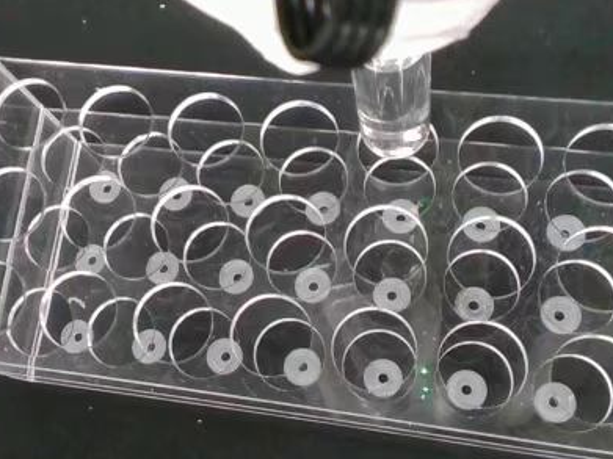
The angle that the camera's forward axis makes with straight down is 14°.
